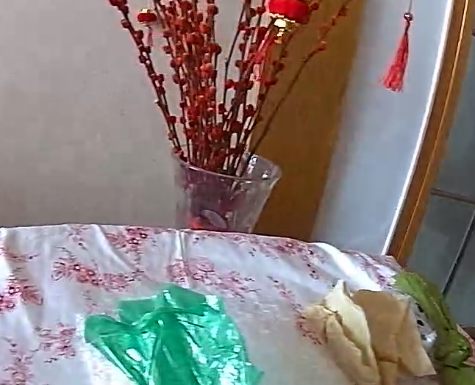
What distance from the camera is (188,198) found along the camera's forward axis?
53.4 cm

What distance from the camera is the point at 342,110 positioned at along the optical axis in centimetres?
82.9

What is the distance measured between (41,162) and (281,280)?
55.4 cm

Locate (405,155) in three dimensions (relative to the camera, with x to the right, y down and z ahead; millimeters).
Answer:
(345, -89, 890)

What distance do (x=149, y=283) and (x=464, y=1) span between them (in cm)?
84.1

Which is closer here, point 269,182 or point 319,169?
point 269,182

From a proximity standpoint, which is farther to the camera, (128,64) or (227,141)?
(128,64)

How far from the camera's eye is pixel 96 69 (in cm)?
71.4

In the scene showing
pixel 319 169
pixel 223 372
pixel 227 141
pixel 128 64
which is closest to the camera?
pixel 223 372

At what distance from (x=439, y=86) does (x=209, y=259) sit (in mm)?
698

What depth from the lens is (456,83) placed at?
83.7cm

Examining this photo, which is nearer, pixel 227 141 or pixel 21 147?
pixel 227 141

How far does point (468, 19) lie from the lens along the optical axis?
79.0 cm

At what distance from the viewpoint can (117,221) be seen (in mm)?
819

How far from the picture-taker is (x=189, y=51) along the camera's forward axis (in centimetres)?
44.3

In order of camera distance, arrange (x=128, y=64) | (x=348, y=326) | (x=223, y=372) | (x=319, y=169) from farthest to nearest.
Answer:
(x=319, y=169)
(x=128, y=64)
(x=348, y=326)
(x=223, y=372)

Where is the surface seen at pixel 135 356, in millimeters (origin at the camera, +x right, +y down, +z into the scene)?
(-44, 70, 183)

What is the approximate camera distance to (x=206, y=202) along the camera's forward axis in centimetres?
52.7

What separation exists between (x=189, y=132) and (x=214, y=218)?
0.105m

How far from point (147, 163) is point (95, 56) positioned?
0.212m

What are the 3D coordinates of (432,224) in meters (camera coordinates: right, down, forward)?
(0.623, 0.073, 1.351)

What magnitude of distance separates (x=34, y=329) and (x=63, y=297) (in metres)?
0.036

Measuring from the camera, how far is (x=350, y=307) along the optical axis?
0.875 feet
